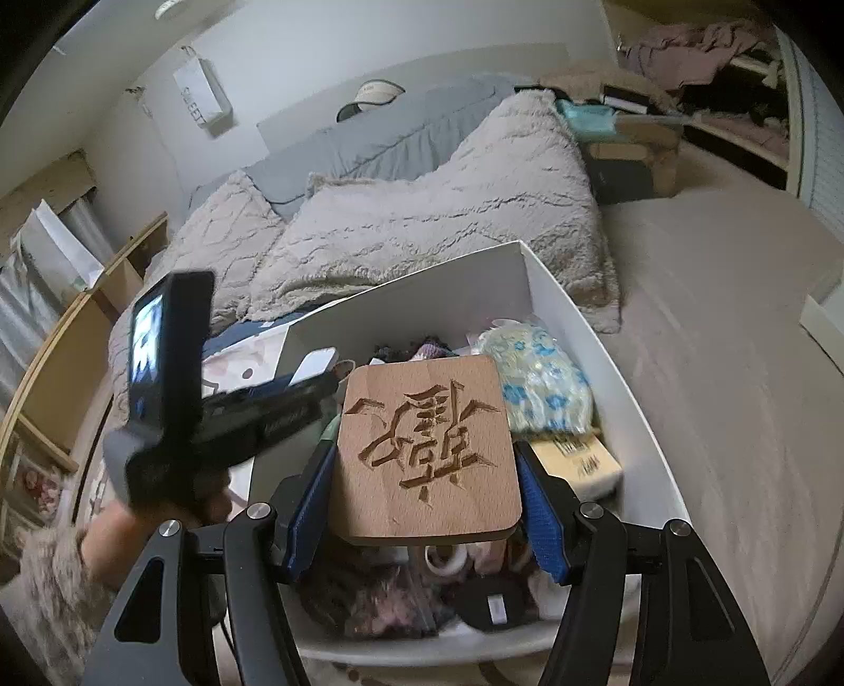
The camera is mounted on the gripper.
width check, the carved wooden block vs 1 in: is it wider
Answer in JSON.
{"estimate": true}
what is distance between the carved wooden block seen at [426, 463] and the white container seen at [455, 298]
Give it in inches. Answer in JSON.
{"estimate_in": 9.9}
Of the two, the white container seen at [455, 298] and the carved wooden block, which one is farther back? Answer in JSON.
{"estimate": "white container"}
